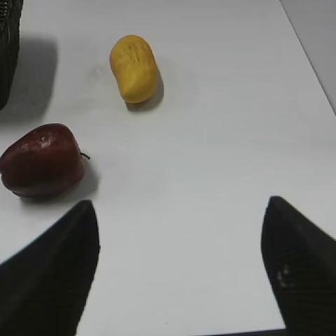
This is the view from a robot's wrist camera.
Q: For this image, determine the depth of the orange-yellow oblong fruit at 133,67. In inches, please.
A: 17.4 inches
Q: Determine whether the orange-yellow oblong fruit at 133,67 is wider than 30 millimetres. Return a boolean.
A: true
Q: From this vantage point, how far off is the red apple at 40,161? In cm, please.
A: 33.4 centimetres
